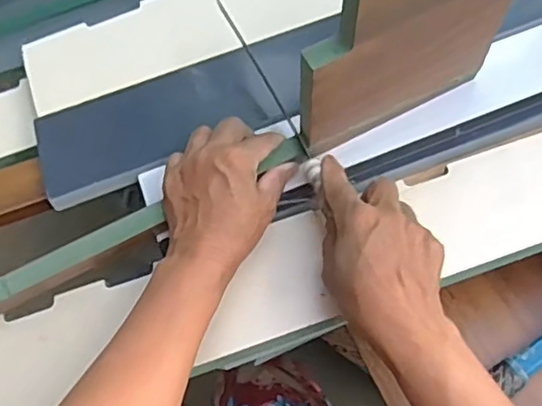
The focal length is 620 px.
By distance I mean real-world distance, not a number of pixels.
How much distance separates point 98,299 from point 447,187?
289 millimetres

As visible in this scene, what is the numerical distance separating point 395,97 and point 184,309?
231 millimetres

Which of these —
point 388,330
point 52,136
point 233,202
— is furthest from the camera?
point 52,136

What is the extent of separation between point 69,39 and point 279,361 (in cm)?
39.1

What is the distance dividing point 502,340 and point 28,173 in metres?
0.431

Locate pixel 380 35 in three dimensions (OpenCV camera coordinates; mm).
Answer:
(70, -107, 391)

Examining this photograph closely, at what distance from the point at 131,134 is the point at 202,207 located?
15.4cm

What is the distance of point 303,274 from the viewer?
475mm

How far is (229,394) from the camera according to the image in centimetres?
61.2

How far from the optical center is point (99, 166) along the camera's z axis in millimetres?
538

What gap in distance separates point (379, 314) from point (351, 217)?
0.068m

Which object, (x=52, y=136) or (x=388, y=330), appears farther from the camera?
(x=52, y=136)

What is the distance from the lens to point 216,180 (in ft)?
1.433

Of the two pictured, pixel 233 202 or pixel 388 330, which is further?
pixel 233 202

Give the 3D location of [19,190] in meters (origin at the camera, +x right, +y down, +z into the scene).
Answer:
(-0.218, -0.011, 0.550)

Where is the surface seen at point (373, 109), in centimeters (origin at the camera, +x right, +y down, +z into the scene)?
(8.1, -7.4, 48.1)

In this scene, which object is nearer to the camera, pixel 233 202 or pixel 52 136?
pixel 233 202

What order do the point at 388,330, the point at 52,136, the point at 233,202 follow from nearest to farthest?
the point at 388,330
the point at 233,202
the point at 52,136

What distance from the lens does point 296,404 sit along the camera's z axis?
582 millimetres

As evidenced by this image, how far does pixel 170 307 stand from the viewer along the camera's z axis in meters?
0.394

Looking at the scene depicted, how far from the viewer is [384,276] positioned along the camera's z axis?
1.266 feet

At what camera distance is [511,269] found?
544 mm

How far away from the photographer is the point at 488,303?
1.743ft
